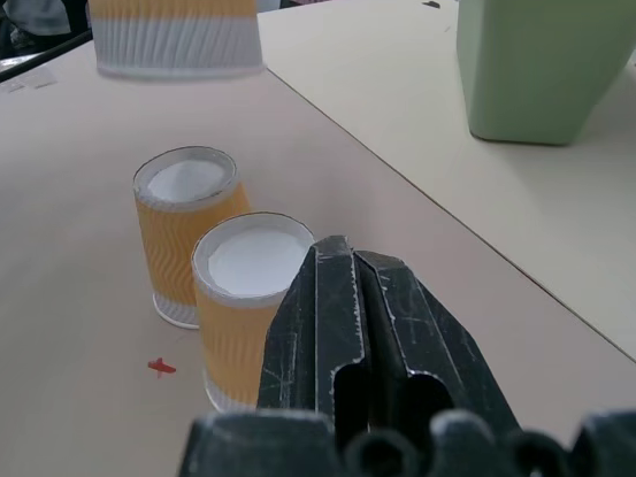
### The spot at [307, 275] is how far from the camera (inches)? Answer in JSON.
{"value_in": 3}

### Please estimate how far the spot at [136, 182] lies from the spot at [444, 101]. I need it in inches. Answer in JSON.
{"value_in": 15}

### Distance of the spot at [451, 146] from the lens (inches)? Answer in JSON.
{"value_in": 17}

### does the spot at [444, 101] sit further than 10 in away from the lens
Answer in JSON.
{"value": true}

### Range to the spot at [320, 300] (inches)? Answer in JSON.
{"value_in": 3}

